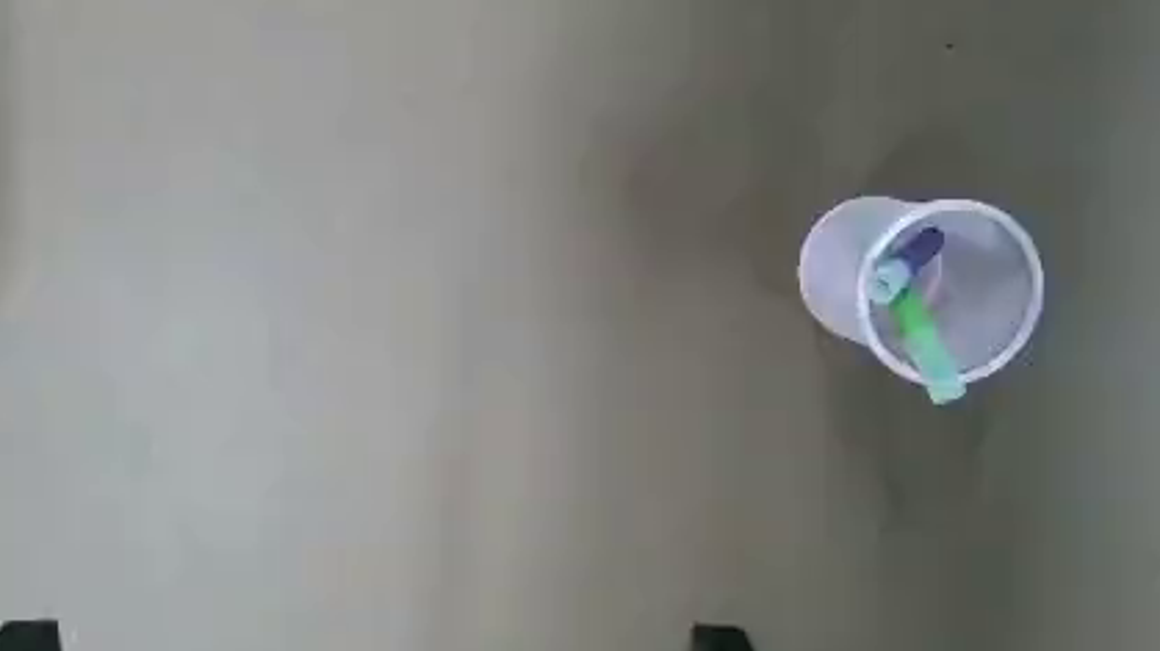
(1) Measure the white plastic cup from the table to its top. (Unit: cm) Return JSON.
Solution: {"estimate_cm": 9.1}
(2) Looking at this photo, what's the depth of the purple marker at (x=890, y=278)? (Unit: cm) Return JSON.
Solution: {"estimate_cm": 53.9}
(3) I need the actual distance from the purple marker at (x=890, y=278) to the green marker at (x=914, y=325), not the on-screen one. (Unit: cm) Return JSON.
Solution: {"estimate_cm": 2.7}
